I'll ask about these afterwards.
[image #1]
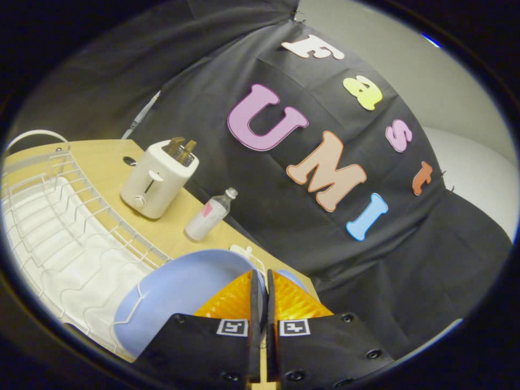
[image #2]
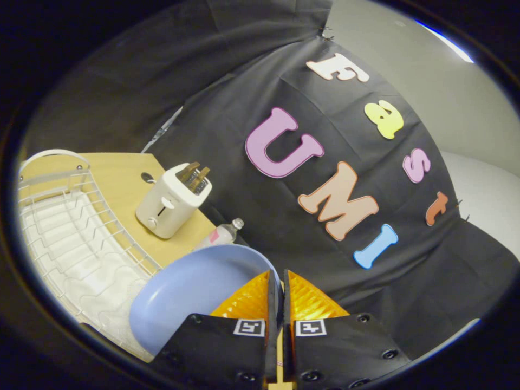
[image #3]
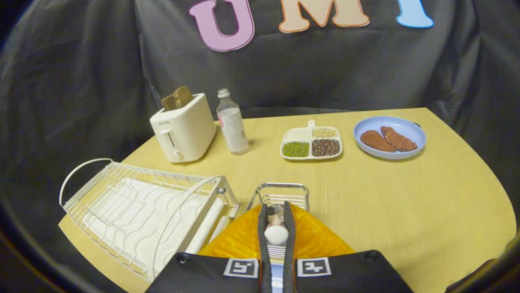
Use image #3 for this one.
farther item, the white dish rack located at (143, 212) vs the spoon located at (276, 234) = white dish rack
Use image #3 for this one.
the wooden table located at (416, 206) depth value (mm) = 242
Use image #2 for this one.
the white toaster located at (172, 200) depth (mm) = 363
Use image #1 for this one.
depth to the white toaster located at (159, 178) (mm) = 318
